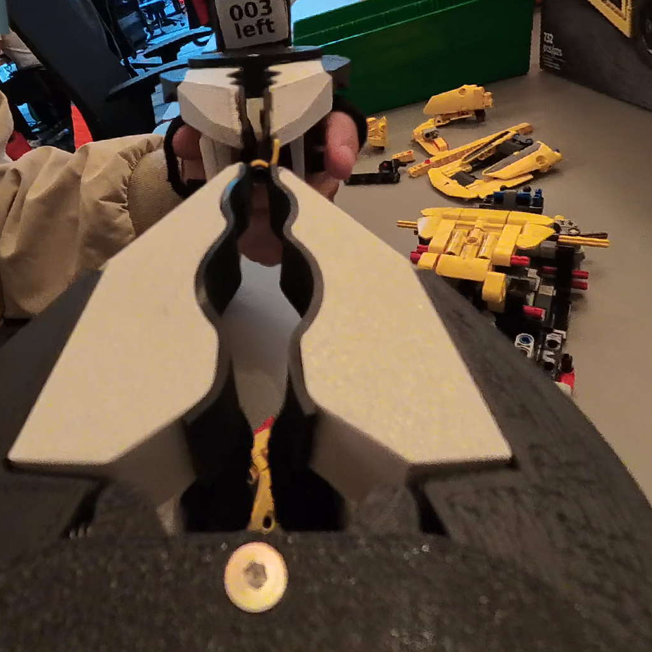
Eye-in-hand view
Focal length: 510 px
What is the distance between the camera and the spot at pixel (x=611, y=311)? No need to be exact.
31 cm
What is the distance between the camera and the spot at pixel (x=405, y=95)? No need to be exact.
60 cm
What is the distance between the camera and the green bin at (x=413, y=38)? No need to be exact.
54 cm
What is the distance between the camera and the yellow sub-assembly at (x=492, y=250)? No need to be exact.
27 cm
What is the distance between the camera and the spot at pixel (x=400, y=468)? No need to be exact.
7 cm
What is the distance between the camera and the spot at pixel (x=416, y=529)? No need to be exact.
6 cm
